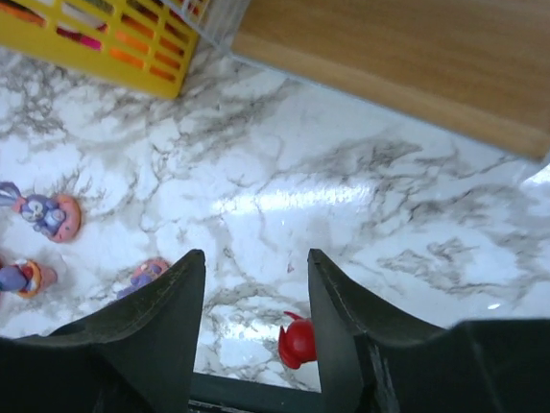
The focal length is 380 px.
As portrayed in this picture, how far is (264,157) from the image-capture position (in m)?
0.369

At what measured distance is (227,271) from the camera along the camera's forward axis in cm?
37.8

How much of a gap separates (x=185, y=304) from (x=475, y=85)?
0.271 metres

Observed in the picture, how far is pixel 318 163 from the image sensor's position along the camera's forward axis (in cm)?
34.5

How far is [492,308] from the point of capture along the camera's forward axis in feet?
0.912

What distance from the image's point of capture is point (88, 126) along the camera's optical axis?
0.481 metres

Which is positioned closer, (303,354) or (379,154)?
(303,354)

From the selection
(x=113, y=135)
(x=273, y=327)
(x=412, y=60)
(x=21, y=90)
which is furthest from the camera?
(x=21, y=90)

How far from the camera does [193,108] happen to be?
1.344ft

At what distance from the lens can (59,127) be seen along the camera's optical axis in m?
0.507

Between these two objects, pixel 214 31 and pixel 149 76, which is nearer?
pixel 149 76

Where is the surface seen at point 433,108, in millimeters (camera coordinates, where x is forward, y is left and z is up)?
(293, -123, 77)

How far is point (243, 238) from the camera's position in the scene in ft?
1.223

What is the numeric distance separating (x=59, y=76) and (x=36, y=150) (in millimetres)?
108

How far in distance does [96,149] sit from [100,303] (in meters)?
0.192

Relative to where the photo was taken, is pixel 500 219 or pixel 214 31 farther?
pixel 214 31

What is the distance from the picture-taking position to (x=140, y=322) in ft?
0.260

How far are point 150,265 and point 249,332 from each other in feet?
0.417

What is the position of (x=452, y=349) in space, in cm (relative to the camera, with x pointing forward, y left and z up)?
(3.7, -1.8, -1.4)

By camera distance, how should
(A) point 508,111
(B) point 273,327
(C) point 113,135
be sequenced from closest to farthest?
(A) point 508,111
(B) point 273,327
(C) point 113,135

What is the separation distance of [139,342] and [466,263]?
0.900 ft

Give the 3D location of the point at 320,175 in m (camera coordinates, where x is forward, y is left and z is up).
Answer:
(0.343, -0.041, 0.028)

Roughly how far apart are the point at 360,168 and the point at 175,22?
0.227 m
